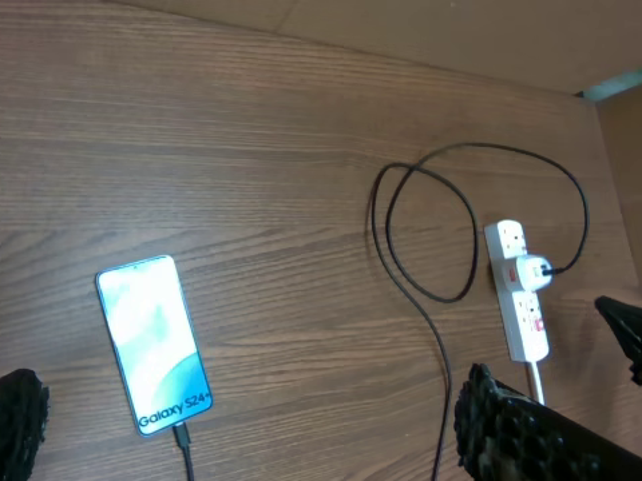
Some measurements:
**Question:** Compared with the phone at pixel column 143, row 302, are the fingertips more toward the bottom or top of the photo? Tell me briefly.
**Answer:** The fingertips are nearer the bottom of the photo than the phone at pixel column 143, row 302.

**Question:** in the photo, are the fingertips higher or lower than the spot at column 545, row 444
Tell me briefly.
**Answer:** In the photo, the fingertips appear higher than the spot at column 545, row 444.

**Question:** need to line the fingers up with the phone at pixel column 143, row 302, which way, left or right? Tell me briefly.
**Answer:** Confirmed: left.

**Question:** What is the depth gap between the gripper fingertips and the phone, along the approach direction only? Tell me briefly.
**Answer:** Roughly 0.28 m.

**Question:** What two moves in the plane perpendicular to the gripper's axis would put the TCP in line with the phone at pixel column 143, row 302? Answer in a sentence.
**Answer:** You'd move 0.11 m to the left and 0.16 m down.

